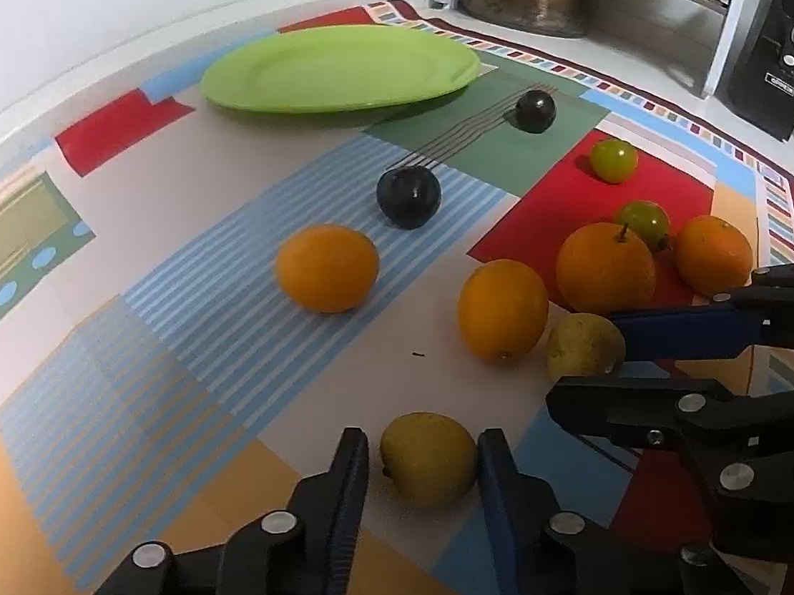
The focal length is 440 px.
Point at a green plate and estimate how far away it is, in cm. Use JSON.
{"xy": [337, 68], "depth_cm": 31.0}
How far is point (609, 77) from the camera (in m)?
0.376
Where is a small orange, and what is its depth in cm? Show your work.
Location: (329, 265)
Endpoints: (275, 268), (378, 268)
Span in pixels = 378 - 275 = 103 px
Real span ≈ 3.6 cm
Depth = focal length × real span / span in pixels = 440 × 3.6 / 103 = 15.4 cm
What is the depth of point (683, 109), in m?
0.351
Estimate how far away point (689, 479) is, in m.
0.127
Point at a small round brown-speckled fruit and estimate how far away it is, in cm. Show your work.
Location: (428, 452)
Endpoints: (428, 412), (428, 508)
Span in pixels = 508 - 412 = 96 px
Real span ≈ 2.5 cm
Depth = focal length × real span / span in pixels = 440 × 2.5 / 96 = 11.5 cm
